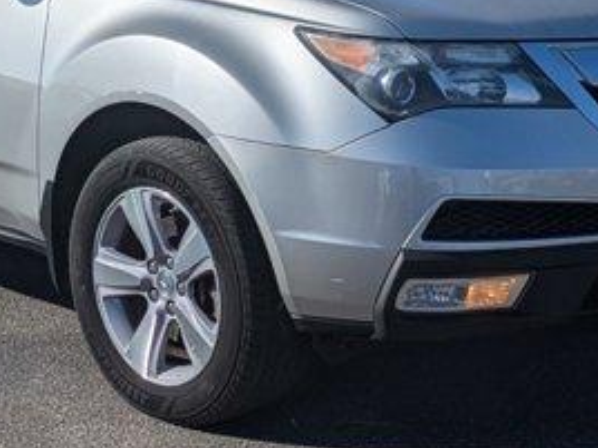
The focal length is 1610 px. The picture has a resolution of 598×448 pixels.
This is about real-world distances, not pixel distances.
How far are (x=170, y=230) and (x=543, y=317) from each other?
1011 mm

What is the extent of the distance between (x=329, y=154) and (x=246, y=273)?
0.39m

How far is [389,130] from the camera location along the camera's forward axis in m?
3.76

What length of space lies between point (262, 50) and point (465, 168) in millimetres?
589

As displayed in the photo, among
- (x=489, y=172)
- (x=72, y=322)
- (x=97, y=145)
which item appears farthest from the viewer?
(x=72, y=322)

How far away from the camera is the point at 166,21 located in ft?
13.6

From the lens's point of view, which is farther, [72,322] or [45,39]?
[72,322]

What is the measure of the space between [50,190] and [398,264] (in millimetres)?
1198

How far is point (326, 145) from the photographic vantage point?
12.4 ft

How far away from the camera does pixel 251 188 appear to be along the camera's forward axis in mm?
3928

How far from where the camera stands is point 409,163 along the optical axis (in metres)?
3.73

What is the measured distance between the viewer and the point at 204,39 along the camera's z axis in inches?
159

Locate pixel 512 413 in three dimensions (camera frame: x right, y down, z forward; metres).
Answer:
(0.57, 0.51, 4.42)

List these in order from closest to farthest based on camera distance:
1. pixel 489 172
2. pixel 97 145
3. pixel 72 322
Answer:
1. pixel 489 172
2. pixel 97 145
3. pixel 72 322

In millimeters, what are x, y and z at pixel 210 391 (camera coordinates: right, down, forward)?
(-227, 429, 4165)

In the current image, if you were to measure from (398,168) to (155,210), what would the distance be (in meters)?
0.79

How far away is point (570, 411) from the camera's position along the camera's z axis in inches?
174

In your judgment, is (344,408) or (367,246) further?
(344,408)

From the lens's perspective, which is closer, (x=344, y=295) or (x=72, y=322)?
(x=344, y=295)

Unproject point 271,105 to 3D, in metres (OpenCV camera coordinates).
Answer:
(-0.07, -0.28, 3.87)

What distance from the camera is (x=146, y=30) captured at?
4.17 meters

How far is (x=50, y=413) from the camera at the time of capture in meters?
4.47

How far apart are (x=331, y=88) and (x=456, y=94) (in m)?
0.29
